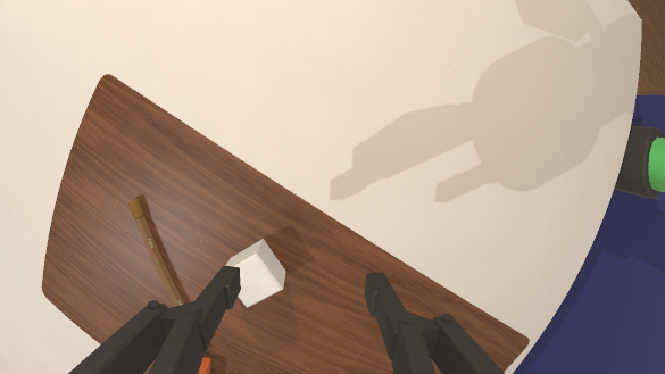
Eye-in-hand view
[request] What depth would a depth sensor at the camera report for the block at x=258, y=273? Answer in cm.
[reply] 18.4
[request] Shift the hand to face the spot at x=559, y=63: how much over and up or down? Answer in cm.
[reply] right by 22.8 / up by 14.8
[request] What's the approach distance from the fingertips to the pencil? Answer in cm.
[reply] 6.5
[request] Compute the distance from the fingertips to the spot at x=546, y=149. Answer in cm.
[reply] 23.1
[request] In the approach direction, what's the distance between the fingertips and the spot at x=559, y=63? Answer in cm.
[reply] 8.1
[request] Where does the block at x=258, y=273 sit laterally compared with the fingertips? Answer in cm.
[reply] left by 3.1
